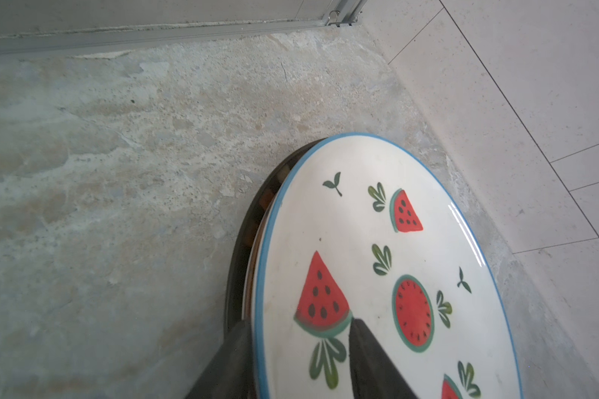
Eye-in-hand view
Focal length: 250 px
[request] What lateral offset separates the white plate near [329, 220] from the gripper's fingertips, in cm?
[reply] right 1.8 cm
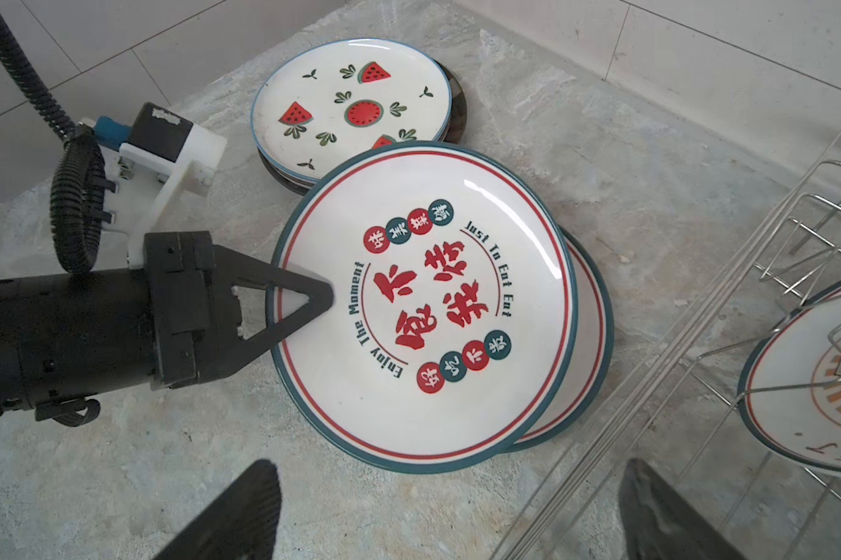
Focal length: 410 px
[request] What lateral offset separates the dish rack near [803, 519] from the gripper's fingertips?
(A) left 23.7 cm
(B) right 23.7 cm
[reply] (B) right 23.7 cm
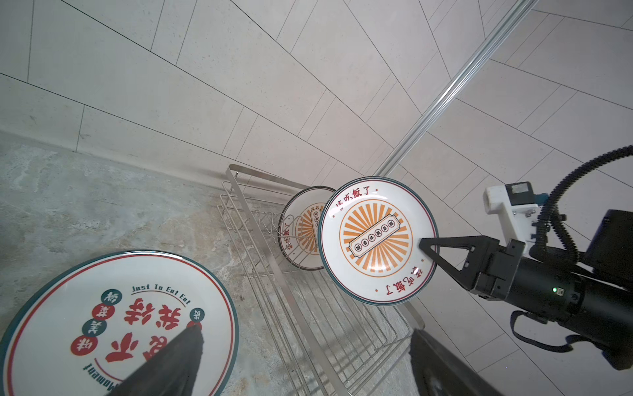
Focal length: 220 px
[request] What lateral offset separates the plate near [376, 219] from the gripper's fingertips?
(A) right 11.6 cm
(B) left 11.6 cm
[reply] (A) right 11.6 cm
